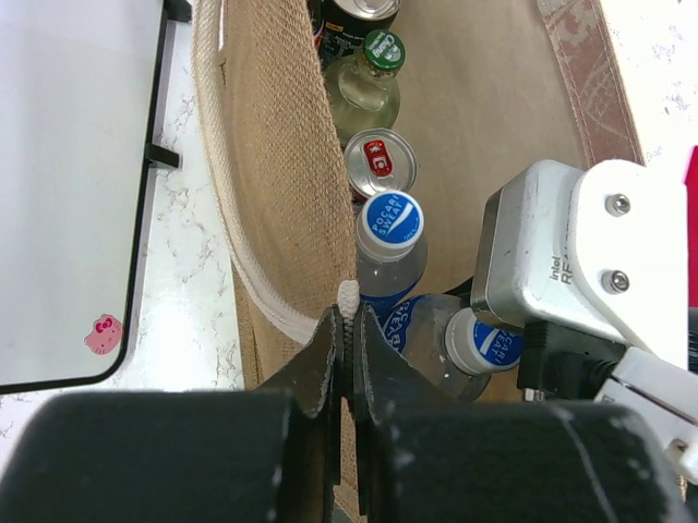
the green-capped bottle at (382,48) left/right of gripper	right
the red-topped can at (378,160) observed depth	27.9 centimeters
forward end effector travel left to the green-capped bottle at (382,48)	17.7 centimeters
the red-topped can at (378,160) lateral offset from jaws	right by 1.7 centimeters
